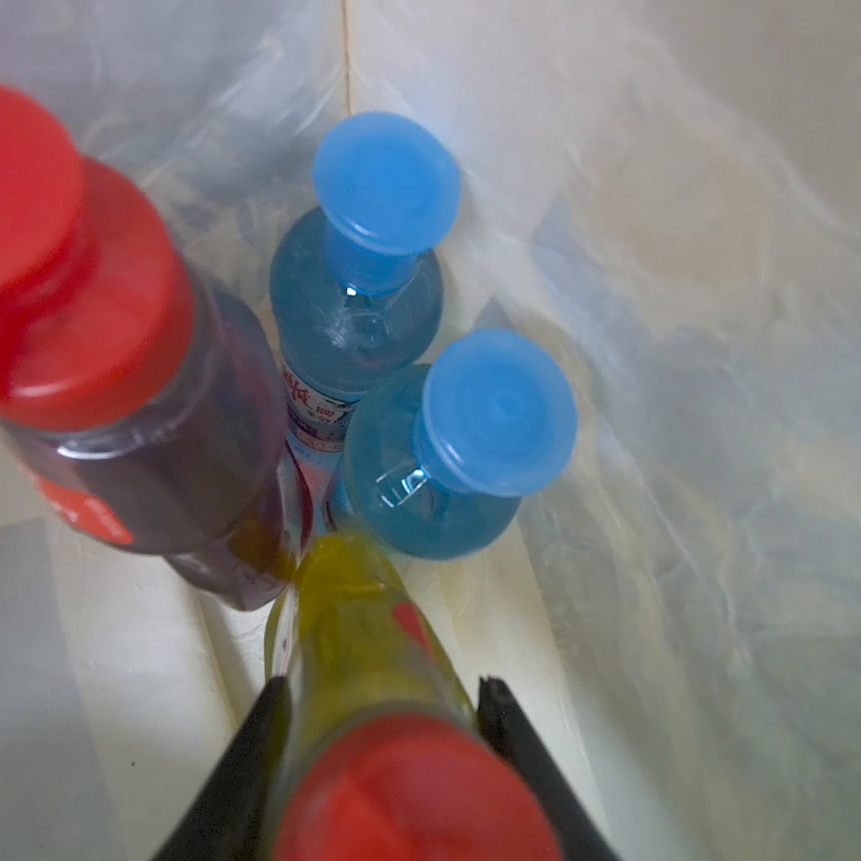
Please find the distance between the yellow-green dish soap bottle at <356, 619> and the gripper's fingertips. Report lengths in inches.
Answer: 0.8 in
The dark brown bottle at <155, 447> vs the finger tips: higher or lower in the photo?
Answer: higher
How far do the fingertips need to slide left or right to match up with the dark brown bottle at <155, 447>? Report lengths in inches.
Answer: left 1.3 in
